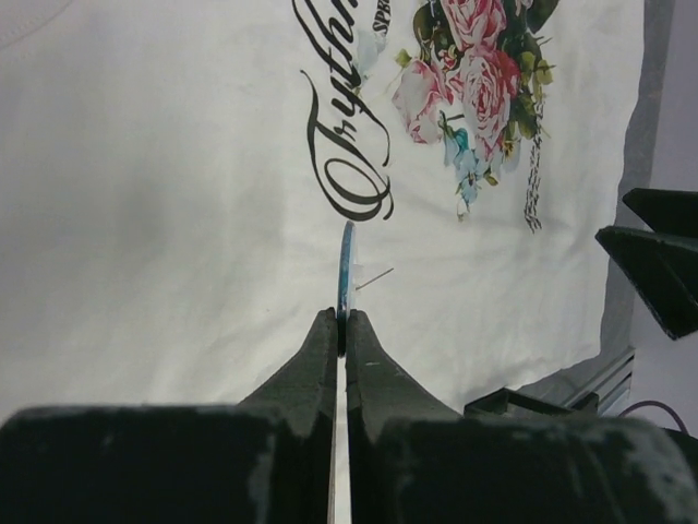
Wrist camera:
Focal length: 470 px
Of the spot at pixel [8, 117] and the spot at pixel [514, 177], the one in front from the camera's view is the spot at pixel [8, 117].
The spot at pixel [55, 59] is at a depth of 14.5 cm.
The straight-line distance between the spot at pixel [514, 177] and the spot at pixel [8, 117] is 33.0 cm.
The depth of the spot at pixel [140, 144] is 16.7 cm.
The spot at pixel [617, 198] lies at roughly 59.0 cm from the camera.
